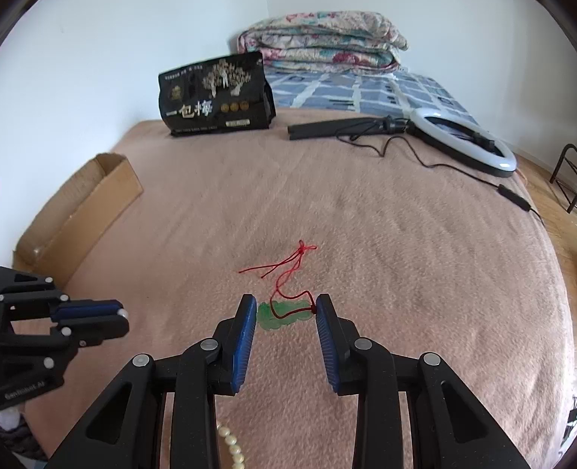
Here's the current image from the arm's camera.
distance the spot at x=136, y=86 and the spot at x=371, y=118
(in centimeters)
About 67.2 centimetres.

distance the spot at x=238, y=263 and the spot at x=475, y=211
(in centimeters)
About 28.5 centimetres.

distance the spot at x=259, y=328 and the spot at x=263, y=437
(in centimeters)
About 8.4 centimetres.

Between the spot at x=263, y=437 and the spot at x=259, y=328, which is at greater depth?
The spot at x=259, y=328.

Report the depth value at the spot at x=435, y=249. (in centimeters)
About 19.1 centimetres.

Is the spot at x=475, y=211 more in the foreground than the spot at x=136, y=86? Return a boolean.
True

